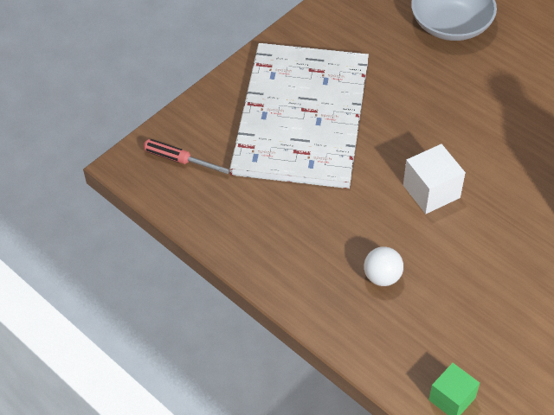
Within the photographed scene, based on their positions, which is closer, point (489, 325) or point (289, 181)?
point (489, 325)

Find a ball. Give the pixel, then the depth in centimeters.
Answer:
[383,266], 110.6 centimeters

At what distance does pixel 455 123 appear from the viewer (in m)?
1.26

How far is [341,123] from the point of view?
125.0 cm

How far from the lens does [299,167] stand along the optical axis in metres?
1.21

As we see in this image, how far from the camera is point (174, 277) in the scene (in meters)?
2.12

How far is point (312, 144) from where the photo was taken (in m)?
1.23

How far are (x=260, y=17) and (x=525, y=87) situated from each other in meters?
1.32

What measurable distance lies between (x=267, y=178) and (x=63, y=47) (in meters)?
1.40

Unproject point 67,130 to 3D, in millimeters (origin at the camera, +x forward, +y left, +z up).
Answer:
(2348, 442, 163)

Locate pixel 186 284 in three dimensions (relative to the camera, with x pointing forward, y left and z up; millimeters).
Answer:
(2116, 172, -147)

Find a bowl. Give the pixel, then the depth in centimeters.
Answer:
(454, 17), 135.7 centimeters

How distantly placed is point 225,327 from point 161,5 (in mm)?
871

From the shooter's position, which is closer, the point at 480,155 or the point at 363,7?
the point at 480,155

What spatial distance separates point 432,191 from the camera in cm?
115.9

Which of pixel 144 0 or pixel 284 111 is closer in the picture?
pixel 284 111

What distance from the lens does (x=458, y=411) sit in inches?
40.70

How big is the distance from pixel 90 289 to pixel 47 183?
0.910 ft

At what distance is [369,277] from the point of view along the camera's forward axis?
3.674ft
